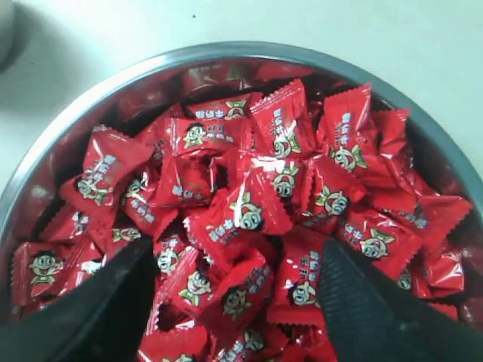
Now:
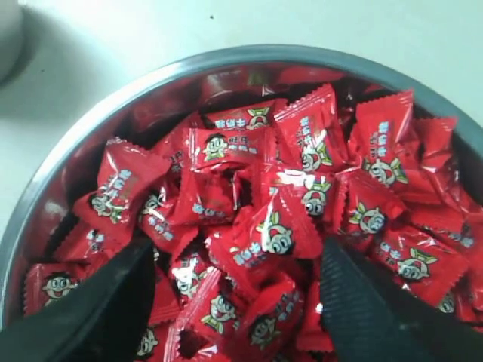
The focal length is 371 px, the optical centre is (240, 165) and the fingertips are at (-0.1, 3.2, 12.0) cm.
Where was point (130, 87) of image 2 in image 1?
[116, 77]
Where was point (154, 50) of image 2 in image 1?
[140, 45]
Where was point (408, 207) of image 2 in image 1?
[369, 191]
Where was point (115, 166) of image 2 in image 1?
[100, 151]
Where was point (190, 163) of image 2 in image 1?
[171, 150]
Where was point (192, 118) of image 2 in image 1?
[174, 108]
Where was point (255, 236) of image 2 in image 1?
[228, 214]
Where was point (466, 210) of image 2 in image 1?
[419, 193]
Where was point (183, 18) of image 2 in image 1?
[168, 16]
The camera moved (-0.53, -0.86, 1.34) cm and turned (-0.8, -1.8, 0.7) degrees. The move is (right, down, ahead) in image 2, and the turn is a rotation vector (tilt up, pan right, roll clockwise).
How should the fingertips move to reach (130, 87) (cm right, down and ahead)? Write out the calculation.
In image 1: (116, 77)
Lens distortion: small, but there's too little parallax to triangulate reliably
Depth ~ 16.6 cm
Right of the camera = (x - centre x) * depth / focal length = (130 - 240) * 16.6 / 371 = -4.9 cm
Down from the camera = (y - centre y) * depth / focal length = (87 - 165) * 16.6 / 371 = -3.5 cm
Offset = (right, down, depth) - fingertips = (-4.9, -3.5, 16.6) - (-0.1, 3.2, 12.0) = (-4.8, -6.7, 4.6) cm
If I closed now, would that point be between the fingertips? no
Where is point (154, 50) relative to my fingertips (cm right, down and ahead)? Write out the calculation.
In image 1: (140, 45)
Lens distortion: small
Without the rotation = (140, 45) rotated by (0.8, 1.8, -0.7) degrees = (150, 41)
Shift in y = 41 - 50 = -9 px, too small to triangulate
Depth ~ 20.5 cm
Right of the camera = (x - centre x) * depth / focal length = (154 - 240) * 20.5 / 371 = -4.8 cm
Down from the camera = (y - centre y) * depth / focal length = (50 - 165) * 20.5 / 371 = -6.4 cm
Offset = (right, down, depth) - fingertips = (-4.8, -6.4, 20.5) - (-0.1, 3.2, 12.0) = (-4.7, -9.6, 8.5) cm
If I closed now, would that point be between the fingertips? no
